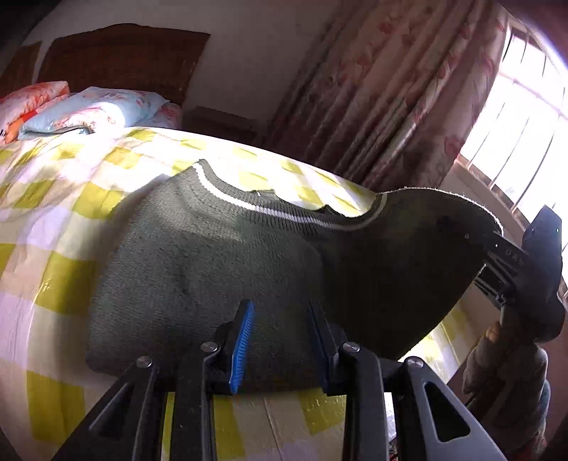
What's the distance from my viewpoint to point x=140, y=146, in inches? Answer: 10.3 inches
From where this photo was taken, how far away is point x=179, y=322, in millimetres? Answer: 128 millimetres
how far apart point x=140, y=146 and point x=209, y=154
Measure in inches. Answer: 4.6 inches
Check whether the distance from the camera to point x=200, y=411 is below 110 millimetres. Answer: yes
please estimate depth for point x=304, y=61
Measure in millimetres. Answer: 1186 millimetres
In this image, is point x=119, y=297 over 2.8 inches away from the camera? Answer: yes
